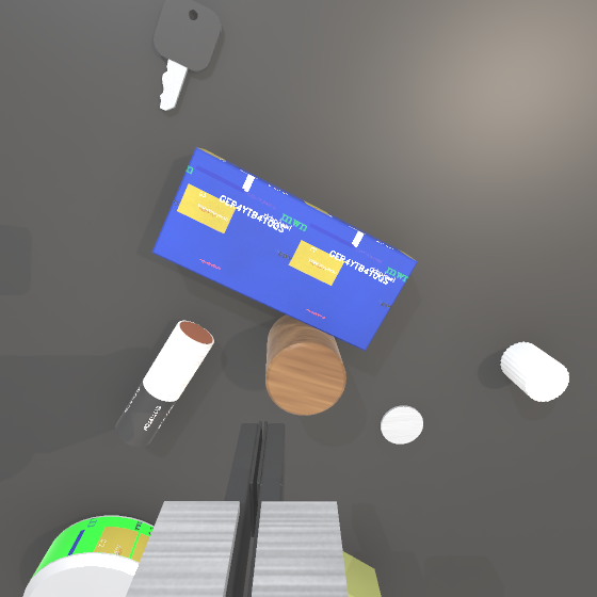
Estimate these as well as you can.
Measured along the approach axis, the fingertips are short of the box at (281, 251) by 3.5 inches.
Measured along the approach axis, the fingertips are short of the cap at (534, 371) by 3.9 inches.
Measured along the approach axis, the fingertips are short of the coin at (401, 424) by 4.7 inches.
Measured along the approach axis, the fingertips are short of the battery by 3.7 inches.
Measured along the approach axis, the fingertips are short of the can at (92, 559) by 3.3 inches.
